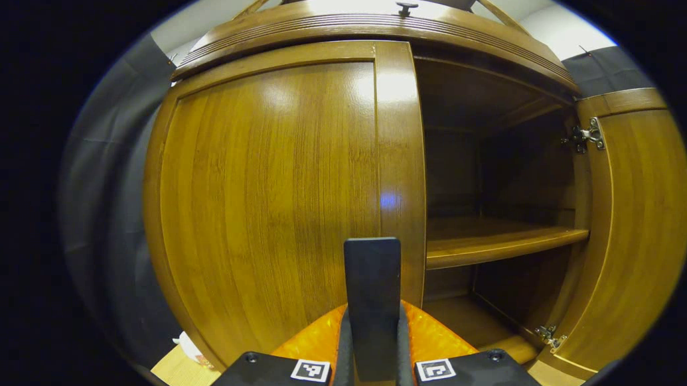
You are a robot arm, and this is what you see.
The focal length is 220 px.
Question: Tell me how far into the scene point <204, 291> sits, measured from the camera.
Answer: 0.156 meters

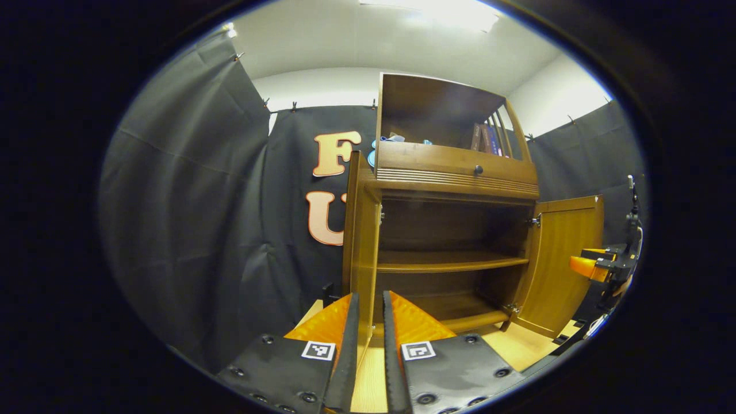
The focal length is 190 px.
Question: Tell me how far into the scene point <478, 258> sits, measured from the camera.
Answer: 0.563 meters

